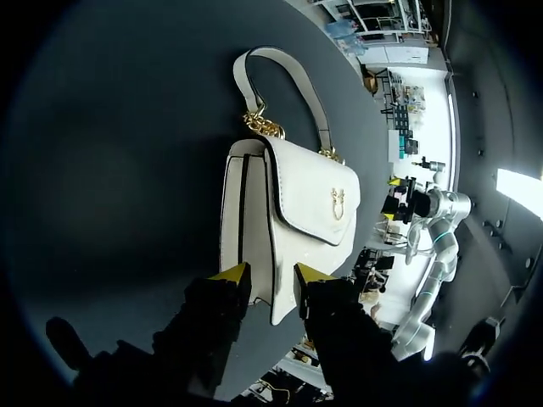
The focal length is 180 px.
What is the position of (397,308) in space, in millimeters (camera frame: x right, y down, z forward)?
(4044, 3407, 3927)

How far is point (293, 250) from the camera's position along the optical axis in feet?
0.40

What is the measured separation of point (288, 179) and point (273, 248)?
4.5cm

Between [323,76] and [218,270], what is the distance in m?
0.33

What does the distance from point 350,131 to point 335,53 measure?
20.0 cm

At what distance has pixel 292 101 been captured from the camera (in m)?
0.20

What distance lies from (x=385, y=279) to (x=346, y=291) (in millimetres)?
5020

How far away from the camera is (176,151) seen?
109mm

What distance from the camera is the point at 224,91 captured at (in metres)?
0.13

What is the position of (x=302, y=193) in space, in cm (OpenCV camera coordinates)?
(2.2, -0.6, 12.5)

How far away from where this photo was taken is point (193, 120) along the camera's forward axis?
4.49 inches

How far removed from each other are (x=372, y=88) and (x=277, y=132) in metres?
5.22

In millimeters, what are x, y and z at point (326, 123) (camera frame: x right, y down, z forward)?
(82, -117, 241)

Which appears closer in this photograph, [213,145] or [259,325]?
[213,145]

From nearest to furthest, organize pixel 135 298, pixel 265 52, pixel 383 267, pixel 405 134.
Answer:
pixel 135 298 < pixel 265 52 < pixel 383 267 < pixel 405 134

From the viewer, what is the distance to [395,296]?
3.95 meters

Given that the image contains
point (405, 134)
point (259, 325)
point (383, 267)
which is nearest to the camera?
point (259, 325)

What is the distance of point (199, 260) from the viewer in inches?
5.33

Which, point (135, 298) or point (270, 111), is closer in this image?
point (135, 298)

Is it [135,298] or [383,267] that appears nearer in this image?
[135,298]

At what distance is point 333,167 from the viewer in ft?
0.56

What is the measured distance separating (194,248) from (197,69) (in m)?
0.14

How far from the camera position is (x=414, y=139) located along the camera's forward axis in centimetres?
356.7
